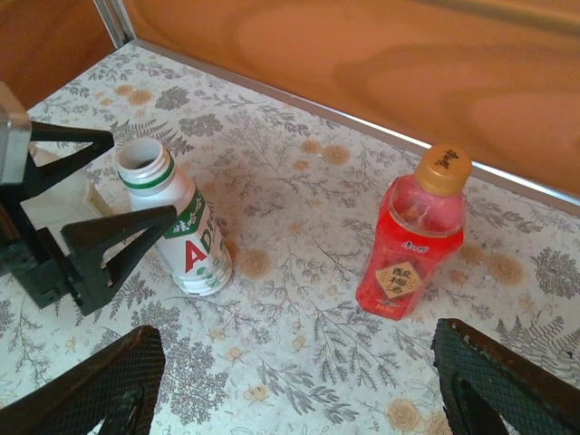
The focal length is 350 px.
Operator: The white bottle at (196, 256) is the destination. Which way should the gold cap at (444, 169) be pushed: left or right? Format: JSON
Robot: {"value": "left"}
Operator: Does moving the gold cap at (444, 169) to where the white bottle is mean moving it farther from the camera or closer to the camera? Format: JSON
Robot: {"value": "farther"}
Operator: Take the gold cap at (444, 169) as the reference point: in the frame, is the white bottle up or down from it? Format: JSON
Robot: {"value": "down"}
